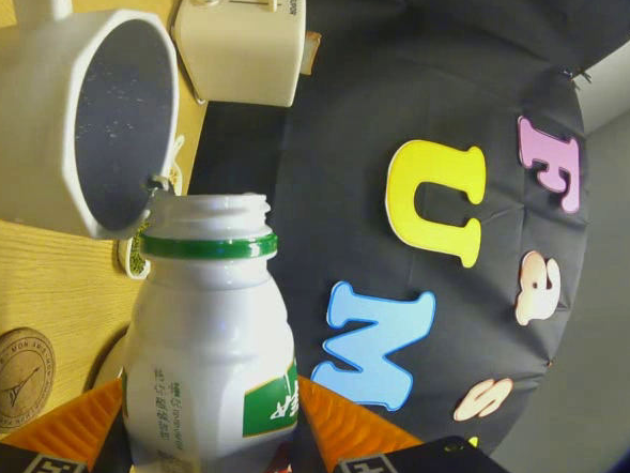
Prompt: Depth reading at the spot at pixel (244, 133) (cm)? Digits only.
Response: 69.7

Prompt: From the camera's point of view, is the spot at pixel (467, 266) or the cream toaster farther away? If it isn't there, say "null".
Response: spot at pixel (467, 266)

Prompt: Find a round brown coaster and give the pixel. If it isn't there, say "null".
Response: (14, 379)

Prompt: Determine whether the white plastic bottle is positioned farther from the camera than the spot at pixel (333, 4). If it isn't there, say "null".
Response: no

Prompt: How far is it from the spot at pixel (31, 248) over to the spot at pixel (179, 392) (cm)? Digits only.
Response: 15.6

